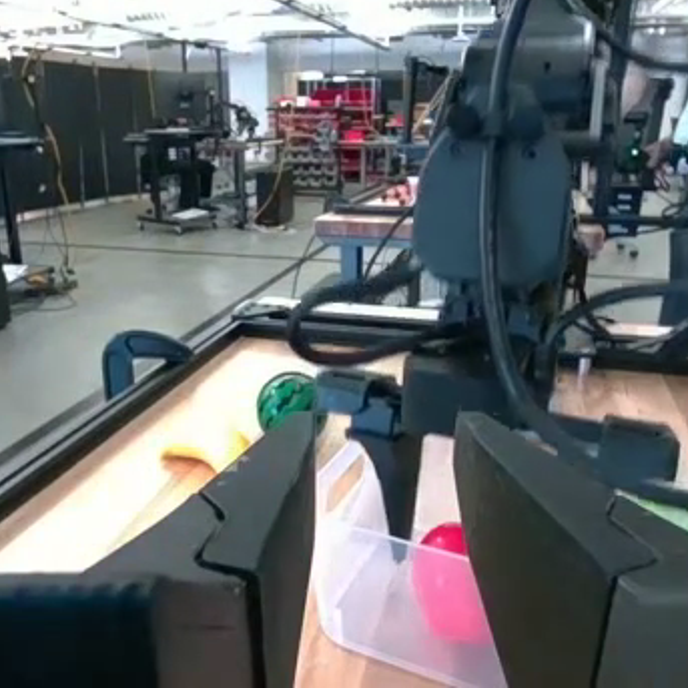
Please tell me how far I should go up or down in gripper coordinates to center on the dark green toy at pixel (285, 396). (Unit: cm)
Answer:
17.7 down
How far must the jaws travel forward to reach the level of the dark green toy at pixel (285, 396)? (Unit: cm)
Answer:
39.0
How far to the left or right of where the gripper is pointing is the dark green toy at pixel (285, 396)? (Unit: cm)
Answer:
5.4 left
